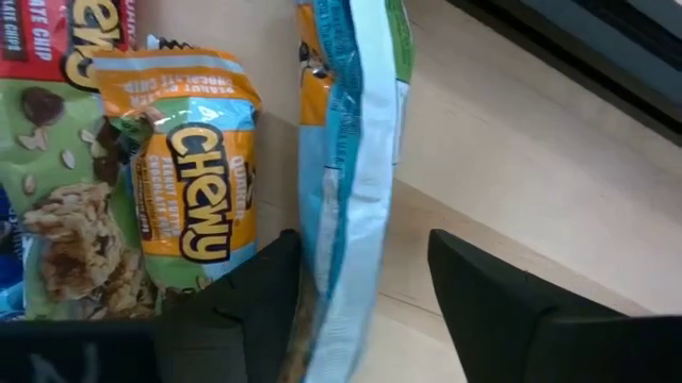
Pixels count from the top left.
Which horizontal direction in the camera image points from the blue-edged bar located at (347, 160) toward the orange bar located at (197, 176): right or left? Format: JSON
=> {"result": "left"}
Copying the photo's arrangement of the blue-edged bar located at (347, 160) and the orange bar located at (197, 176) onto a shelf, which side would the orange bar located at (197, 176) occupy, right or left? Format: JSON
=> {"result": "left"}
